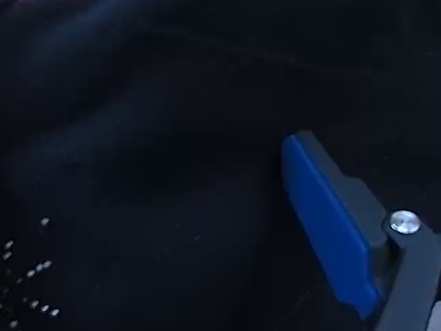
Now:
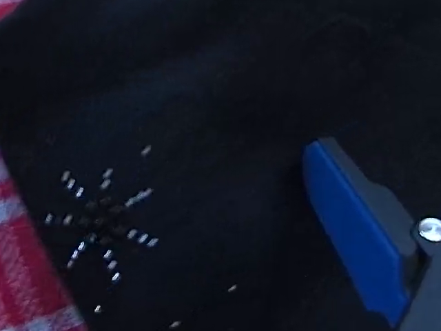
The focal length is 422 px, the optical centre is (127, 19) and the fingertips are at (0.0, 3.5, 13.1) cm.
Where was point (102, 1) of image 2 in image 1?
[2, 57]
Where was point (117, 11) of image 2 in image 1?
[19, 67]
